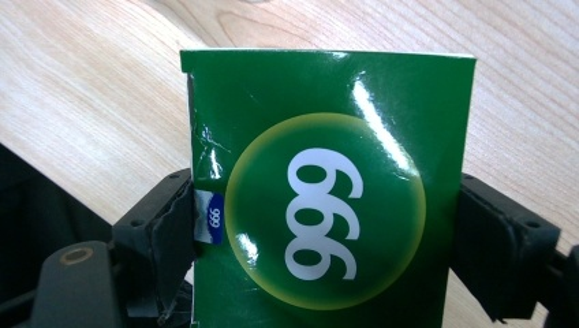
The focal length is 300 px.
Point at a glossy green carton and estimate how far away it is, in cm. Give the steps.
Position in the image: (328, 129)
Opposite edges: (195, 188), (458, 188)
Size in pixels = 458 - 195 = 263 px
Actual size ≈ 7.0 cm
Depth = focal length × actual size / size in pixels = 300 × 7.0 / 263 = 8.0 cm
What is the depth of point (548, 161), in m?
0.146
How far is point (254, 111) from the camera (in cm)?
7.6
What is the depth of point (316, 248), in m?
0.080
